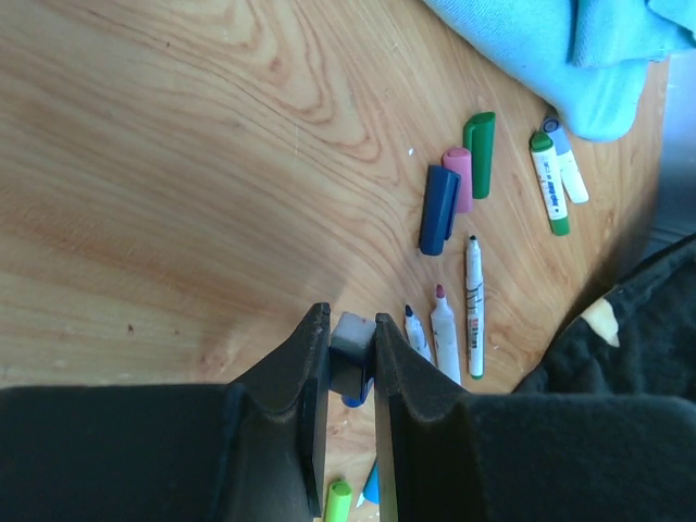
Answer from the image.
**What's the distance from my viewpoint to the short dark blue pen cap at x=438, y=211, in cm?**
19.3 cm.

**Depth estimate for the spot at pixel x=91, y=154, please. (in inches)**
3.7 in.

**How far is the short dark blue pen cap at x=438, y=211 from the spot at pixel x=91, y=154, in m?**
0.138 m.

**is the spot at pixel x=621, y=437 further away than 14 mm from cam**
Yes.

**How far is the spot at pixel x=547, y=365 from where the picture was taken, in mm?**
467 mm.

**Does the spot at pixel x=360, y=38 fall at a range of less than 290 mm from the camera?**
Yes.

